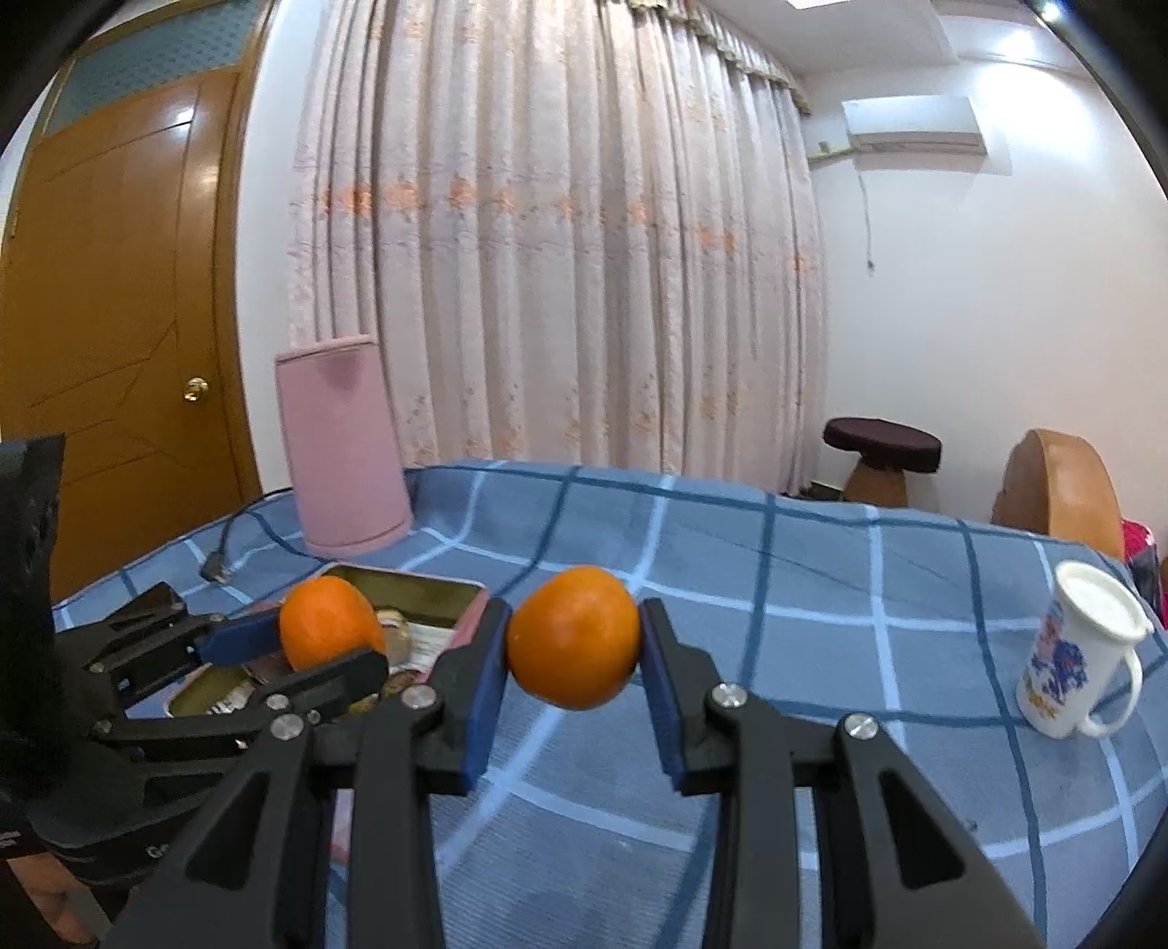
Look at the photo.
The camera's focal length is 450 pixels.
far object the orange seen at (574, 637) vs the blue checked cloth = blue checked cloth
